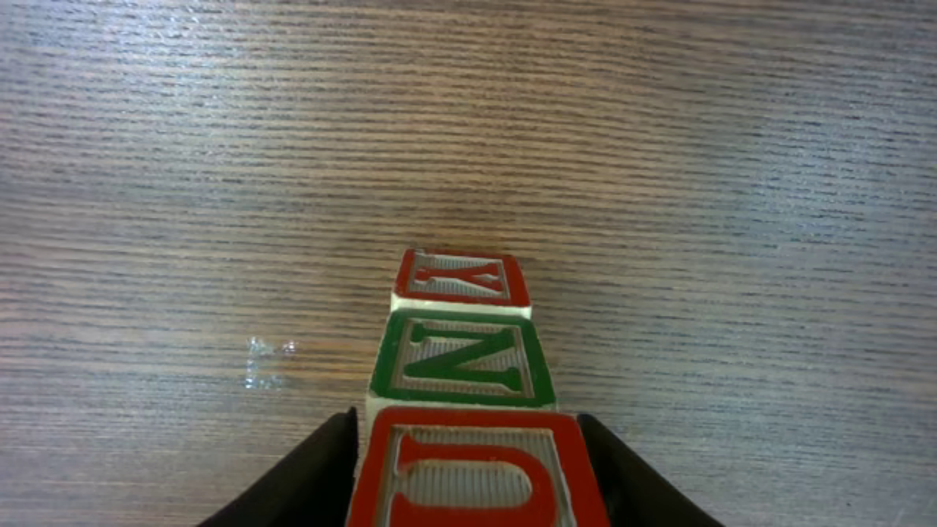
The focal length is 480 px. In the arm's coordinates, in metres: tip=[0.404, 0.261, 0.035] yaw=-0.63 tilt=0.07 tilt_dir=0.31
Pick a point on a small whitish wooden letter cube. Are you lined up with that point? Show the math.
Small whitish wooden letter cube: at (460, 359)
Where the gripper would land: (458, 326)
Offset right in the image ≈ 0.000 m
Offset up in the image ≈ 0.021 m (measured parallel to the ground, though from here the point appears below the landing spot)
Image right, in the arm's axes = (cos(yaw), sin(yaw)) = (cos(-0.63), sin(-0.63)) = (0.808, -0.589)
Image up, in the arm's axes = (-sin(yaw), cos(yaw)) = (0.589, 0.808)
Move = offset right × image right + offset up × image up = 0.000 × (0.808, -0.589) + 0.021 × (0.589, 0.808) = (0.012, 0.017) m
Target = tip + move = (0.404, 0.261) + (0.012, 0.017) = (0.416, 0.278) m
Distance to move = √(0.012² + 0.017²) = 0.021 m
Lined up (within 0.02 m)? 0.021 ≥ 0.02, so no
